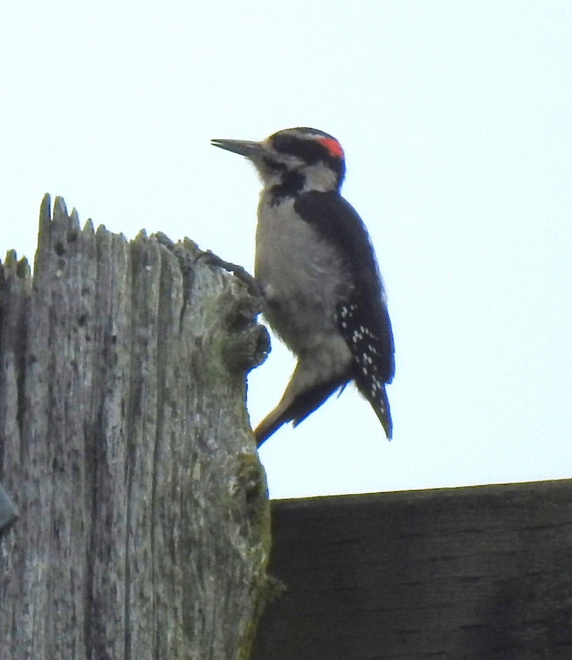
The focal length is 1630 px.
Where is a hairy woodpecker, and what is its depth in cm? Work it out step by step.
Position in the image: (317, 276)
Edges: (288, 131), (388, 436)
Size in the image = √((388 − 288)² + (436 − 131)²) = 321 px
Physical size ≈ 16.0 cm
Distance = focal length × physical size ÷ size in the image = 1630 × 16.0 ÷ 321 = 81.2 cm
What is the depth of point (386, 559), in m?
0.455
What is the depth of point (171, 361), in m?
0.450
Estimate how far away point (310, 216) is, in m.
0.818
